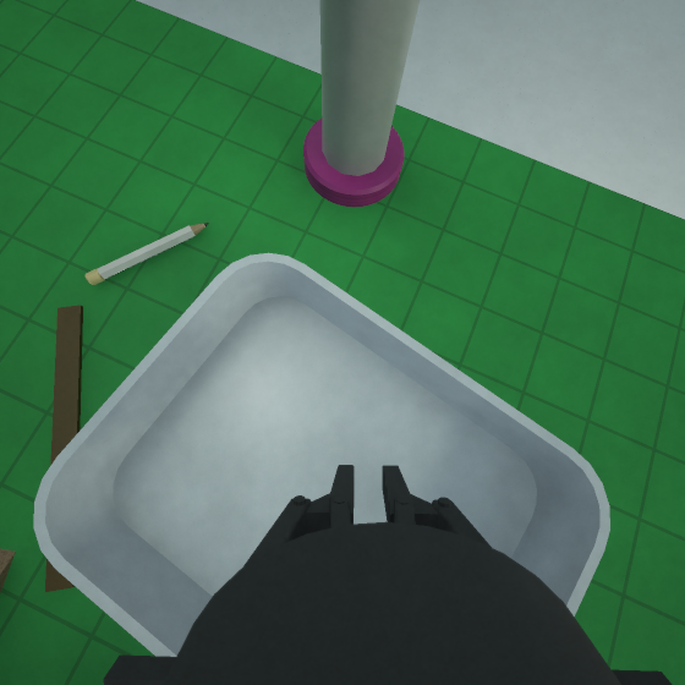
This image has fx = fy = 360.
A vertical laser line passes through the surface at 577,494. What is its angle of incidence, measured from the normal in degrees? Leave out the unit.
90

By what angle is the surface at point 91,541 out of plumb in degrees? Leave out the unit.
0

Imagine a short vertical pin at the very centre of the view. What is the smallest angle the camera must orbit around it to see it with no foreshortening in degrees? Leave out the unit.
76

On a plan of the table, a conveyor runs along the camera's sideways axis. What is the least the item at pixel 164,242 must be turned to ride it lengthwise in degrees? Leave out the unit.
31

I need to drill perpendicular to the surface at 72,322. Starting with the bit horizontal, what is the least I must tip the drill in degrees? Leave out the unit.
90

